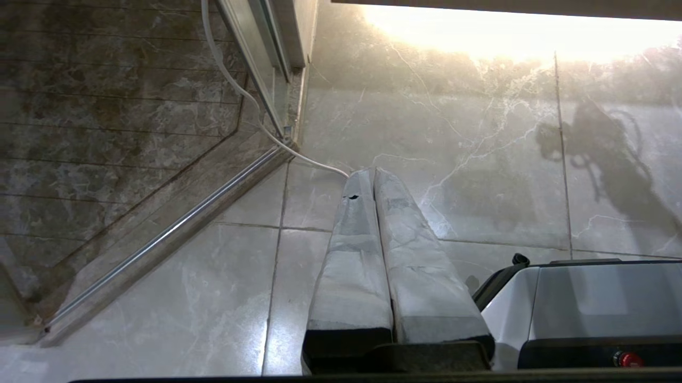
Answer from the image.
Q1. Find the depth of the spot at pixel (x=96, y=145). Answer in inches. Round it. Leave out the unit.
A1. 29

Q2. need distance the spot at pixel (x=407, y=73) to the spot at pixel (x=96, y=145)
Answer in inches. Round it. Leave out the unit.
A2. 27

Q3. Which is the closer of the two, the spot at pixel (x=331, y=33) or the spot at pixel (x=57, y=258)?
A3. spot at pixel (x=57, y=258)

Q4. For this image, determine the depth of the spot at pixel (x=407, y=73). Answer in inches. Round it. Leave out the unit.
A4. 30

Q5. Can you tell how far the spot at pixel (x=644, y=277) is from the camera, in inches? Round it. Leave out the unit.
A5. 17

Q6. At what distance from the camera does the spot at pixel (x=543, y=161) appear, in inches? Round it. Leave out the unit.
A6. 28

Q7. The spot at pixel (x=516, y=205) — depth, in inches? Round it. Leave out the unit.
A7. 27

